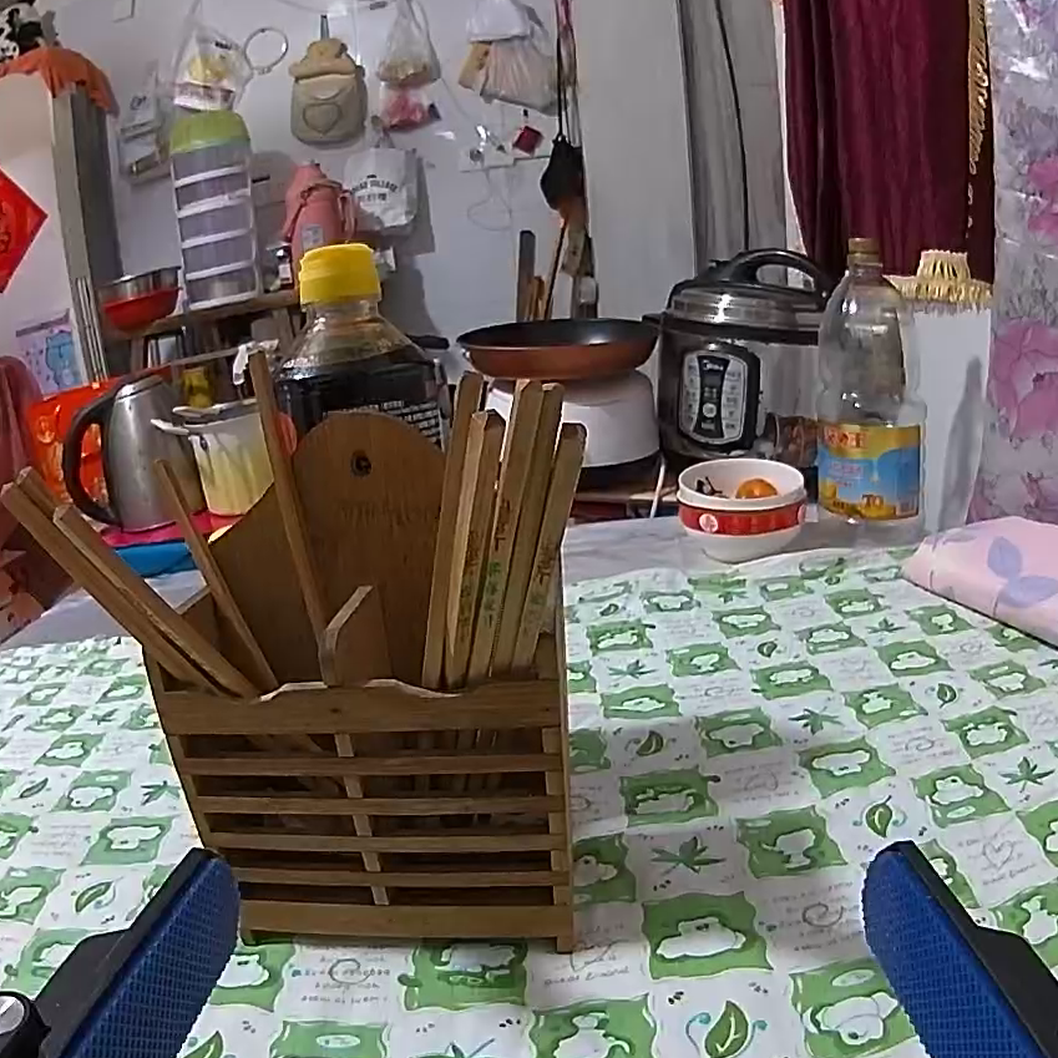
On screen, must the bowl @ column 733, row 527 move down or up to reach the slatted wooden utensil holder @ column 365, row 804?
Down.
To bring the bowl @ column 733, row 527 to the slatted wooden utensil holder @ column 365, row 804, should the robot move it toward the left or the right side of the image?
Left.
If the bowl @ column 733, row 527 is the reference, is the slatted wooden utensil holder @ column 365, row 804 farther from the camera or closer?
Closer.
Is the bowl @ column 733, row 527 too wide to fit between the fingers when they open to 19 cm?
No.
